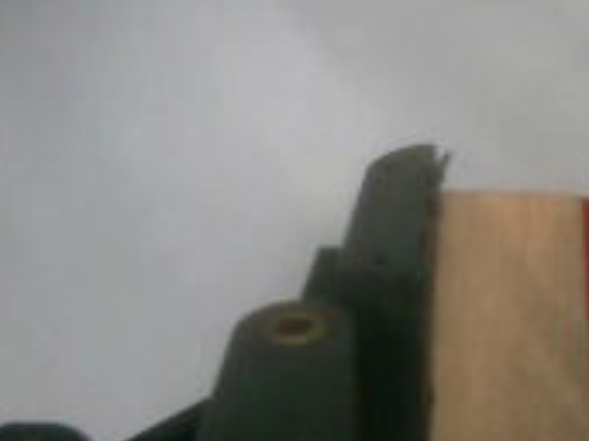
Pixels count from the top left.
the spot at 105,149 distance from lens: 141 millimetres
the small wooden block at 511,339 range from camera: 78 millimetres
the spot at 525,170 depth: 120 millimetres
